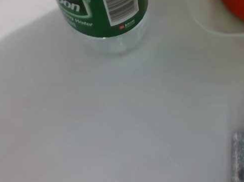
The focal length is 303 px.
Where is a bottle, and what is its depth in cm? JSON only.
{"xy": [99, 4], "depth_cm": 16.6}
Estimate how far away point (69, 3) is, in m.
0.17
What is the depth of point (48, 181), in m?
0.19
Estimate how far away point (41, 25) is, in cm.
23.2
